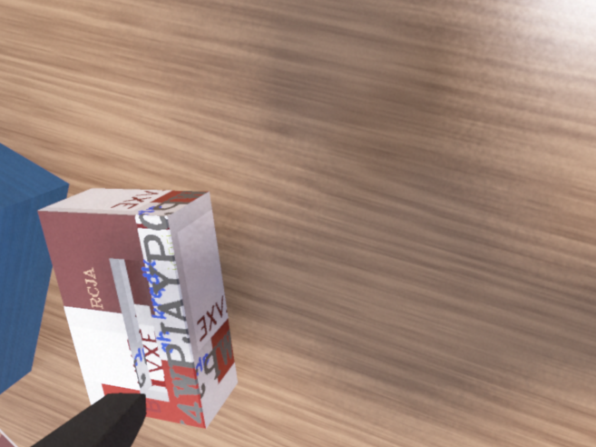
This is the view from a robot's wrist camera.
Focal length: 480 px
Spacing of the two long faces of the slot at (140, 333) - 11 mm
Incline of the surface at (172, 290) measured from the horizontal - 0°
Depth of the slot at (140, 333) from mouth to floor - 6 mm
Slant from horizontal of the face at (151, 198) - 90°
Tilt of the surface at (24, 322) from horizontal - 90°
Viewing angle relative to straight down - 29°
